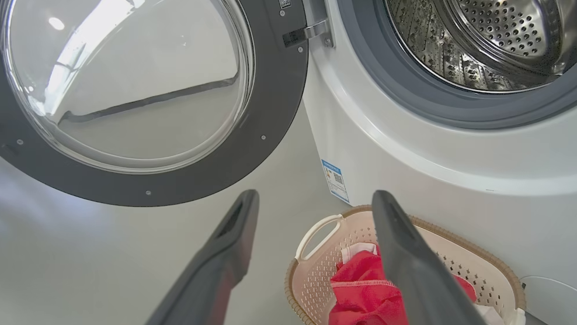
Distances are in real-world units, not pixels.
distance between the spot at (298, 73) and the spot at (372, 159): 7 inches.
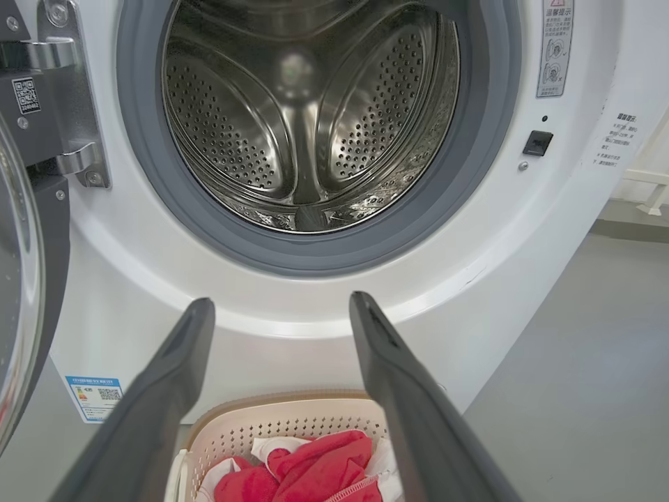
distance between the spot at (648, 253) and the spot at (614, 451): 38 inches.
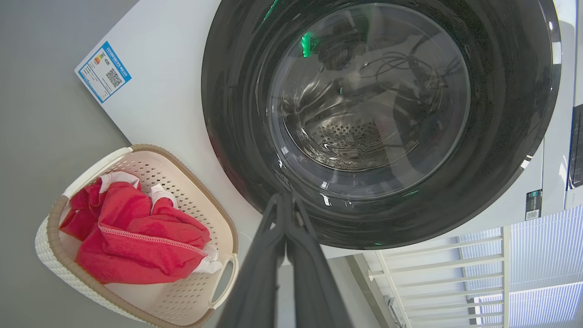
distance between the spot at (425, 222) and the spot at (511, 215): 6 inches.
